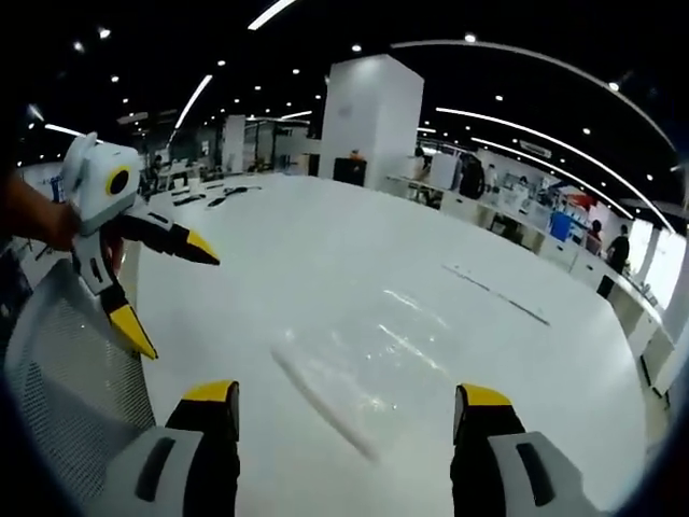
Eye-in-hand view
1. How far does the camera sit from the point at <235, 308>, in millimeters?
about 297 mm
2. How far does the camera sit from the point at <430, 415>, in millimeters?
about 191 mm
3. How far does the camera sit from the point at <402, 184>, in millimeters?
about 2901 mm
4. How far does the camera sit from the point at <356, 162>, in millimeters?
about 2384 mm
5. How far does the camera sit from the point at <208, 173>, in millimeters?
about 4508 mm
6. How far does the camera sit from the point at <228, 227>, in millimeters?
about 558 mm
